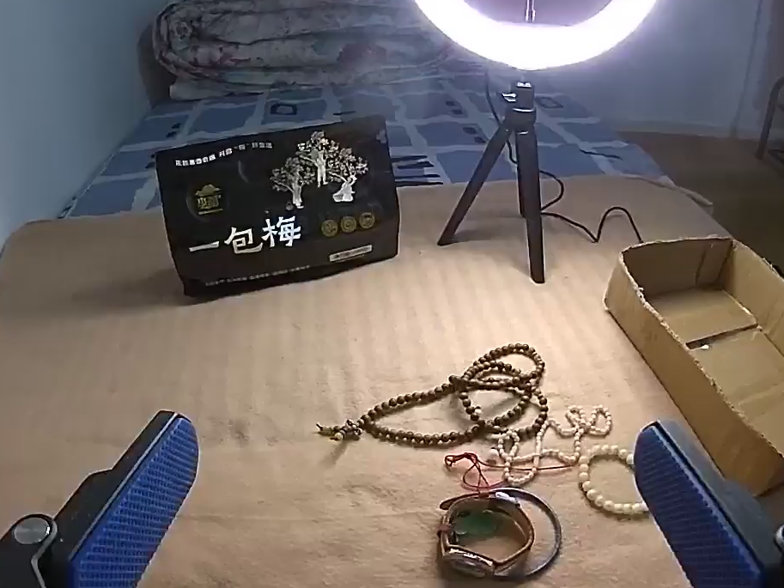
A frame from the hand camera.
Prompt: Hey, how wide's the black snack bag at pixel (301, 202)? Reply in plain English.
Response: I'd put it at 0.147 m.

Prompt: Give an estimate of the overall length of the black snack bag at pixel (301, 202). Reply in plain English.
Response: About 0.234 m.

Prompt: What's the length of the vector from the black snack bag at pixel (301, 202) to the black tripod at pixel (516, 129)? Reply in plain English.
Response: About 0.231 m apart.

